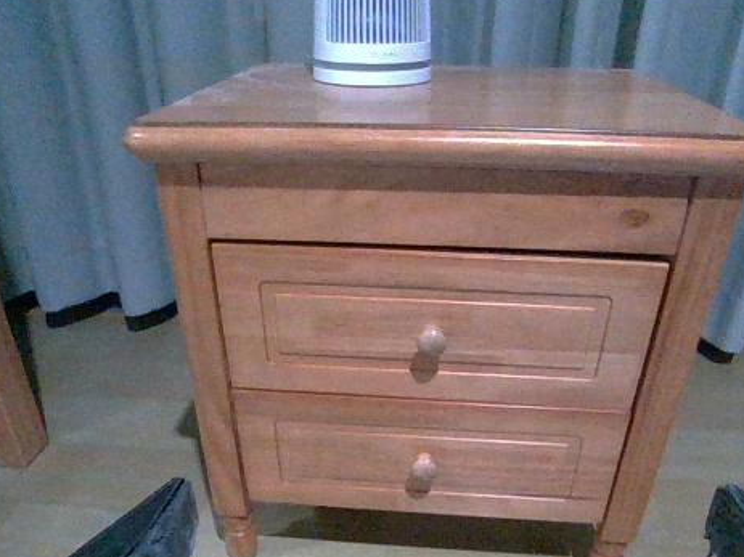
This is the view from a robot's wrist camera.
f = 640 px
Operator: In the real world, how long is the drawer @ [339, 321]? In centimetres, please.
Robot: ~33.7 centimetres
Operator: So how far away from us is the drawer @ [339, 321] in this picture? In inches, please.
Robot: ~20.0 inches
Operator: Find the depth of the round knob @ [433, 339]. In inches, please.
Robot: ~20.0 inches
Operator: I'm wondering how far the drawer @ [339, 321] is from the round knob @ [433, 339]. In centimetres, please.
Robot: ~7.5 centimetres
